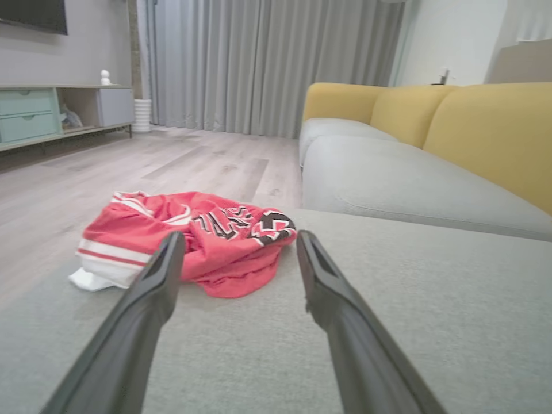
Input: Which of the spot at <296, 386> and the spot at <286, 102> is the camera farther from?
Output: It would be the spot at <286, 102>.
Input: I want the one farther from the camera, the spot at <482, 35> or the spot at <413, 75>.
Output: The more distant is the spot at <413, 75>.
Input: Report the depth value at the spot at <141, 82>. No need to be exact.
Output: About 10 feet.
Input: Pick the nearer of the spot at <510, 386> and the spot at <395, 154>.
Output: The spot at <510, 386> is in front.
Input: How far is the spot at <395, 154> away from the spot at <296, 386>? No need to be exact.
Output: I get 4 feet.
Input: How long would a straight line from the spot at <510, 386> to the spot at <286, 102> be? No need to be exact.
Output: They're about 12 feet apart.
